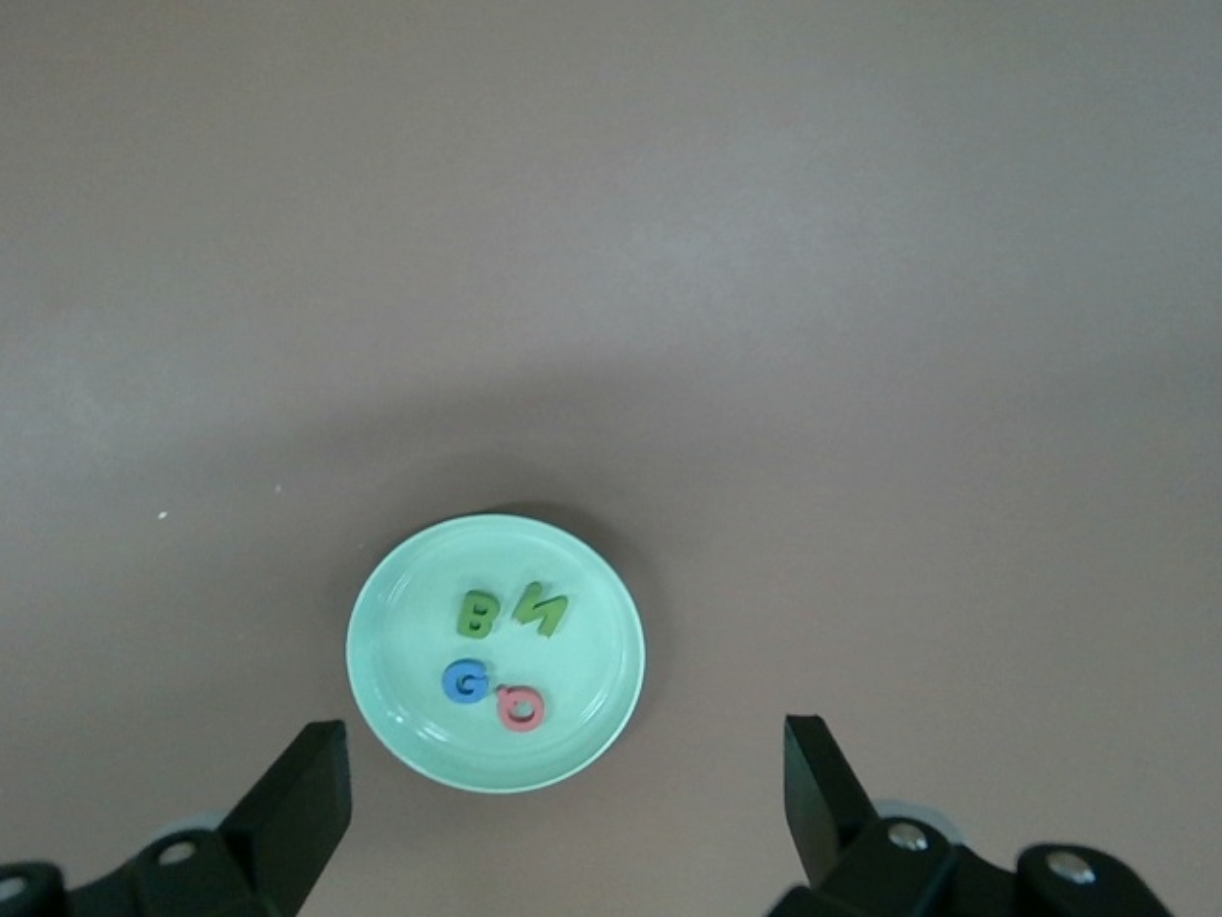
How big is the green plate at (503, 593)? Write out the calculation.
True size ≈ 19.7 cm
Edge pixels: (348, 653), (644, 653)
Size in the image = 644 - 348 = 296 px
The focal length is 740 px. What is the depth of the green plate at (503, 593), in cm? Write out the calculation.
Distance = focal length × true size / size in the image = 740 × 19.7 / 296 = 49.2 cm
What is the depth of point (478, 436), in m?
0.49
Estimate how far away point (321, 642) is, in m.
0.52
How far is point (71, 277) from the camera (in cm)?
47.2
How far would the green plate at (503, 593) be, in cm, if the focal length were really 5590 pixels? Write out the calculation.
Distance = focal length × true size / size in the image = 5590 × 19.7 / 296 = 372.0 cm
